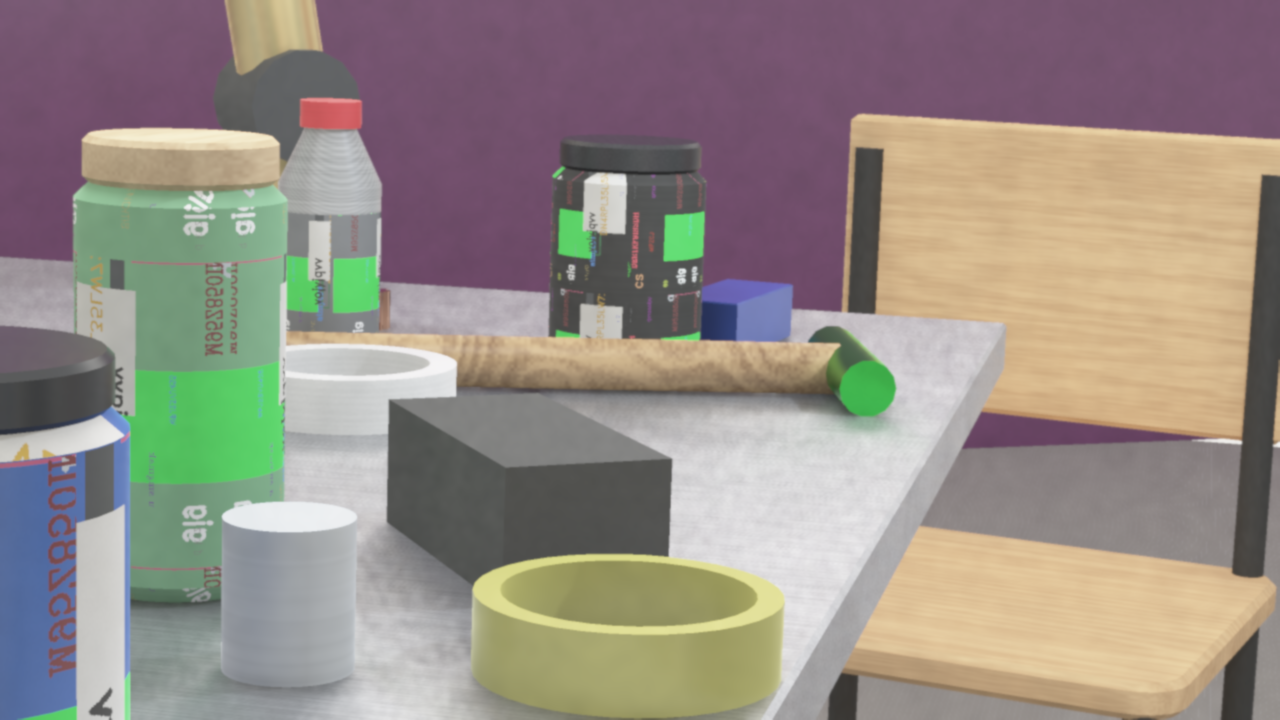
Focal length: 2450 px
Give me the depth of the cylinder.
69 cm.

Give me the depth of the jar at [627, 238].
123 cm.

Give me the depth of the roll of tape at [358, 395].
106 cm.

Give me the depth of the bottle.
119 cm.

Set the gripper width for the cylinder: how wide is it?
4 cm.

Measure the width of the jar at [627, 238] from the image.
8 cm.

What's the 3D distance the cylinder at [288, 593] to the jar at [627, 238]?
56 cm.

